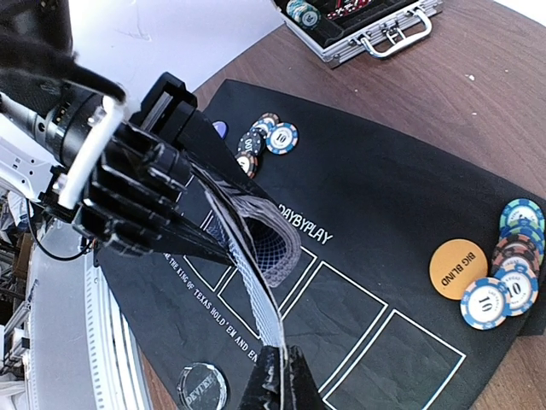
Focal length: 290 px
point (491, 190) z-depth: 8 inches
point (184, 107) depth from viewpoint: 5 inches
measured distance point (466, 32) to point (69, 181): 17 inches
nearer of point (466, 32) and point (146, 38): point (466, 32)
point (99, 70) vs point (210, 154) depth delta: 13 inches
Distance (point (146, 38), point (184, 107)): 19 inches
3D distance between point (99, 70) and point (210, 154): 21 inches
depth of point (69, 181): 3 inches
